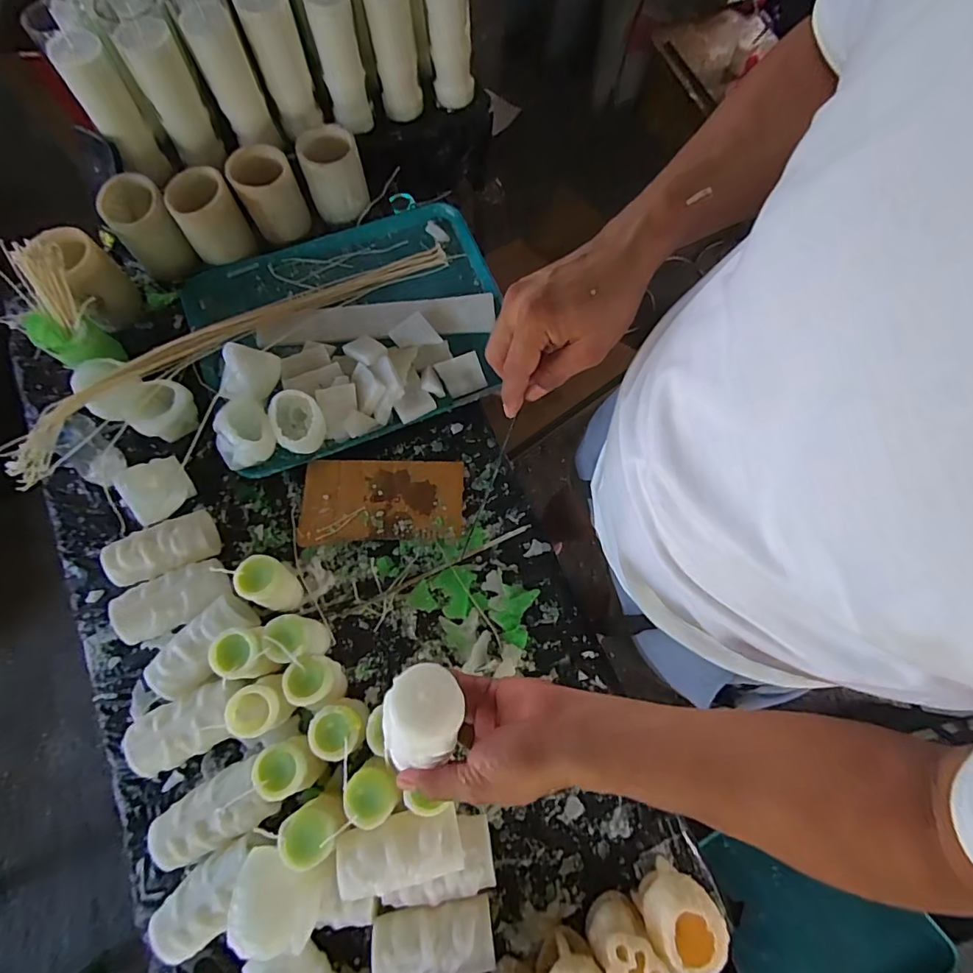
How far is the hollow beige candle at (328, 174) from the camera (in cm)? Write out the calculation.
Edge pixels: (317, 127), (347, 223)
Physical size ≈ 15.6 cm
Apparent size = √((347 - 317)² + (223 - 127)²) = 101 px
Focal length ≈ 500 px
Depth = focal length × physical size / apparent size = 500 × 15.6 / 101 = 77.2 cm
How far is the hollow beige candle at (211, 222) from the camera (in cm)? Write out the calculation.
Edge pixels: (183, 170), (234, 262)
Physical size ≈ 15.4 cm
Apparent size = √((234 - 183)² + (262 - 170)²) = 105 px
Depth = focal length × physical size / apparent size = 500 × 15.4 / 105 = 73.3 cm
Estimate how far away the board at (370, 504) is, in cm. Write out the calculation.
Edge pixels: (301, 503), (463, 503)
Physical size ≈ 21.9 cm
Apparent size = 463 - 301 = 162 px
Depth = focal length × physical size / apparent size = 500 × 21.9 / 162 = 67.6 cm
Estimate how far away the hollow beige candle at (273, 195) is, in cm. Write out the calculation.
Edge pixels: (244, 147), (301, 239)
Physical size ≈ 16.4 cm
Apparent size = √((301 - 244)² + (239 - 147)²) = 108 px
Depth = focal length × physical size / apparent size = 500 × 16.4 / 108 = 75.9 cm
